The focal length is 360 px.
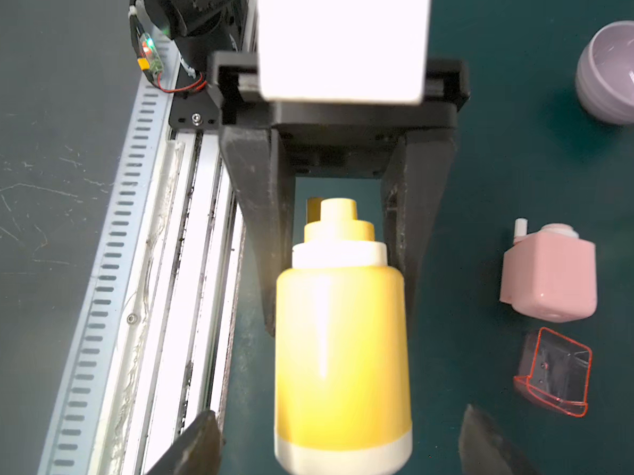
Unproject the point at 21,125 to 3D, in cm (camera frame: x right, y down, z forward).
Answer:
(-34.9, -12.5, 44.1)

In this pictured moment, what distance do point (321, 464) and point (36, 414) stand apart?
36.8 centimetres

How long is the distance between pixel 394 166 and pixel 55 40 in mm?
542

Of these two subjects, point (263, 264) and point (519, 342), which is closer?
point (263, 264)

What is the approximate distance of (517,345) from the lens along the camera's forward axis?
0.362 metres

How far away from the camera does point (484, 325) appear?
36.8cm

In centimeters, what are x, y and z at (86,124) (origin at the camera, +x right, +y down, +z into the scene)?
(-27.4, -12.7, 44.1)

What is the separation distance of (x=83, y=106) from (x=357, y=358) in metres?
0.488

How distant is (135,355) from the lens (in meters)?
0.362

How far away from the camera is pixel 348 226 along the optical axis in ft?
0.400

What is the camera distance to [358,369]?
10.5 cm

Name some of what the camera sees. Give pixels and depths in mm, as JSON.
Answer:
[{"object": "pink sharpener", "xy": [549, 273], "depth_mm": 307}, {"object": "red tray", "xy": [553, 372], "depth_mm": 352}]

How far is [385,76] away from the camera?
0.070 meters

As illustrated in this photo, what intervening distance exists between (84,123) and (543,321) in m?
0.563

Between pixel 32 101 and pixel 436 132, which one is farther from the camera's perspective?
pixel 32 101

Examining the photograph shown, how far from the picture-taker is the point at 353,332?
10.7cm

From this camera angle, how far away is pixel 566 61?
0.467 m

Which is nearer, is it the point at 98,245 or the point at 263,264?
the point at 263,264
